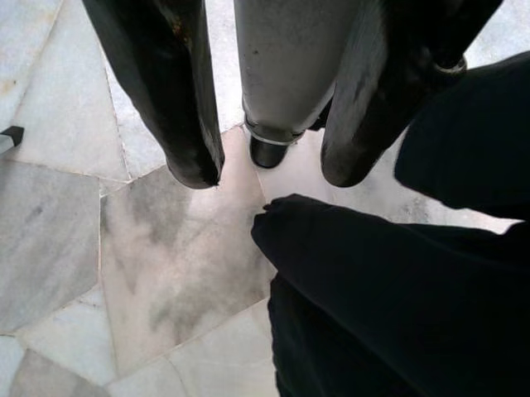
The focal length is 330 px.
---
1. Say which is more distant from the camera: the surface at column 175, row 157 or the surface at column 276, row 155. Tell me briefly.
Farther: the surface at column 276, row 155
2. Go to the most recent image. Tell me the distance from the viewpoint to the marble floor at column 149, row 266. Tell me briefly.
Roughly 24.1 in.
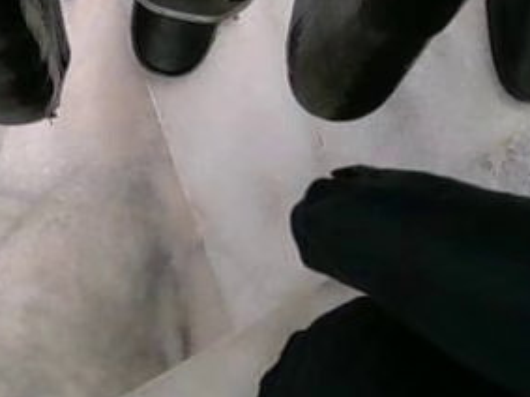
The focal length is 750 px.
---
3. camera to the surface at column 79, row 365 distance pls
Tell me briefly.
Looks like 24.2 in.
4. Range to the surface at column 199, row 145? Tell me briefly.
Somewhere near 24.3 in.
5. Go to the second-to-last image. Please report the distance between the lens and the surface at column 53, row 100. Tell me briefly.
It's about 23.5 in away.
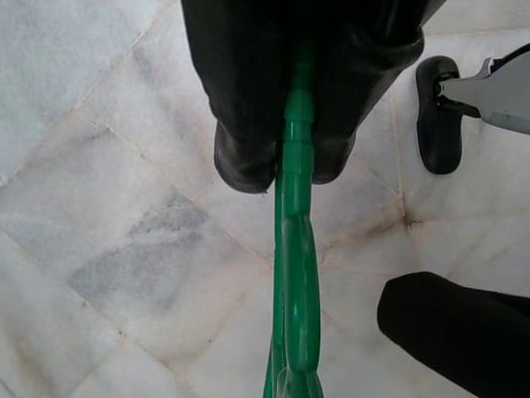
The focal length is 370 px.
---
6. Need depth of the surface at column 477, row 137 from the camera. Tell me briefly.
24.1 in from the camera.
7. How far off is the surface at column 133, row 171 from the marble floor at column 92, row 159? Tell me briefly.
approx 2.8 in
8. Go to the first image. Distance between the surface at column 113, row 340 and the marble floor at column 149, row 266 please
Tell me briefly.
Looks like 6.1 in.
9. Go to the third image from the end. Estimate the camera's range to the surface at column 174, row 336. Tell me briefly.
That's 24.2 in.
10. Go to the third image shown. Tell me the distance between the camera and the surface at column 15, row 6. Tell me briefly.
I'd say 24.7 in.
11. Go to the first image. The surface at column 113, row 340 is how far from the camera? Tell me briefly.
Roughly 24.0 in from the viewpoint.
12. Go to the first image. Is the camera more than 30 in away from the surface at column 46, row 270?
no
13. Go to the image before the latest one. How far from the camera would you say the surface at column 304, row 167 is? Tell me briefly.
Roughly 25.0 in.
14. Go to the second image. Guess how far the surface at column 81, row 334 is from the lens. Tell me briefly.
That's 24.1 in.
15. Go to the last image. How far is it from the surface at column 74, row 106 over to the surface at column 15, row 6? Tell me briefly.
Best guess: 7.7 in.
